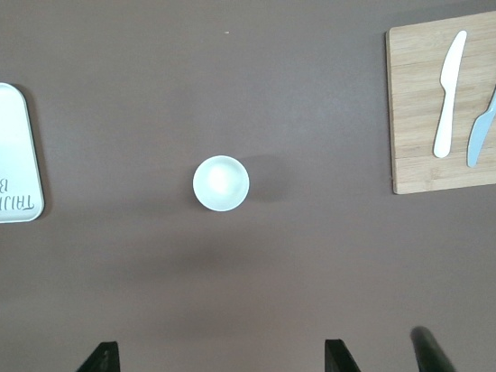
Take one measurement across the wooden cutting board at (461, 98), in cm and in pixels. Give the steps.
Real size ≈ 23.8 cm
Opposite edges: (458, 18), (466, 186)
Size in pixels = √((466 − 458)² + (186 − 18)²) = 168 px
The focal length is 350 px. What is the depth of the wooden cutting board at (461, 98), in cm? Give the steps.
Distance = focal length × real size ÷ size in pixels = 350 × 23.8 ÷ 168 = 49.6 cm
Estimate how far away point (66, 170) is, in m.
0.567
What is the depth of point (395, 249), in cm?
56.2
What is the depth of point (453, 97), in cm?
49.8
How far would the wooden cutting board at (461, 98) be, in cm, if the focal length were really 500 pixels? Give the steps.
Distance = focal length × real size ÷ size in pixels = 500 × 23.8 ÷ 168 = 70.8 cm
